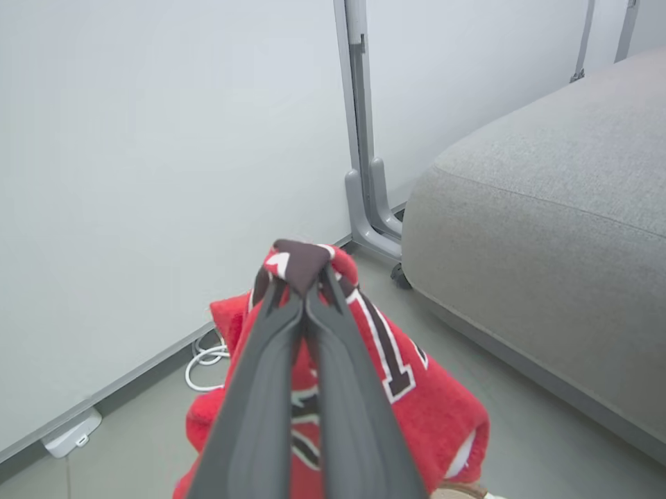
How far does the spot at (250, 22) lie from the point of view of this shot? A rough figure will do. about 51 cm
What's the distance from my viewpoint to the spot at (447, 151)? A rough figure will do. about 55 cm
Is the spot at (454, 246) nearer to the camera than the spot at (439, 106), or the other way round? the spot at (454, 246)
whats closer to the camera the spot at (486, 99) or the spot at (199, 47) the spot at (199, 47)
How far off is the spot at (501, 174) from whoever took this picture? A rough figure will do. about 45 cm
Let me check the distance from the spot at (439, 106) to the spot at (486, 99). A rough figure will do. about 23 cm
